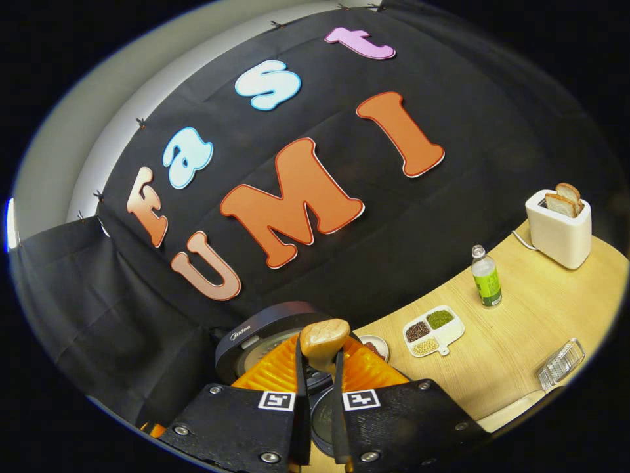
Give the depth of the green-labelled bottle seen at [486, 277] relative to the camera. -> About 35.2 cm.
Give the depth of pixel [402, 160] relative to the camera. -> About 54.8 cm.
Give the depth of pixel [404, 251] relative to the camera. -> About 63.2 cm.
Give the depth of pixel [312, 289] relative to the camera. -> About 70.6 cm.
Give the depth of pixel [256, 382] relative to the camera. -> About 7.3 cm.
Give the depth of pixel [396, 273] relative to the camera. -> About 65.7 cm.
